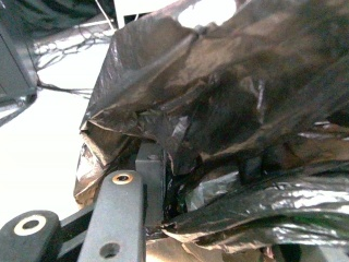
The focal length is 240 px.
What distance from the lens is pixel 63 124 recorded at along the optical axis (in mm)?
1294

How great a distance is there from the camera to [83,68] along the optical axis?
1667 millimetres

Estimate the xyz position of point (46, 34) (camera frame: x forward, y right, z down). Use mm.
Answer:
(1816, -989, -745)

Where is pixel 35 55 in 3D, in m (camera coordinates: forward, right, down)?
(1.688, -0.997, -0.543)

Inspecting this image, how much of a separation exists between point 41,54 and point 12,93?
60.7cm

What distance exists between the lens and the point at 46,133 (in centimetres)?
125.0

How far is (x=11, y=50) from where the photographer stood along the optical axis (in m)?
1.173

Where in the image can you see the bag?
[252, 109]

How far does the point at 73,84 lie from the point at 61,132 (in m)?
0.429

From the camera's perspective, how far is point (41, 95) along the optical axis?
4.814 ft

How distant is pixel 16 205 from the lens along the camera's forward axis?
0.967 meters

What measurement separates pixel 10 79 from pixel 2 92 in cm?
9.4

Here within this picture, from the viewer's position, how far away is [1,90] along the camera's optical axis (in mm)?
1277

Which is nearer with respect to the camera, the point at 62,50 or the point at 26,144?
the point at 26,144

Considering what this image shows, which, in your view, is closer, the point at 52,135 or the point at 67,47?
the point at 52,135

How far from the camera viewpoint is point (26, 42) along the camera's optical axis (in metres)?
1.491

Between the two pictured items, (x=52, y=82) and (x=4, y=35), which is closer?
(x=4, y=35)
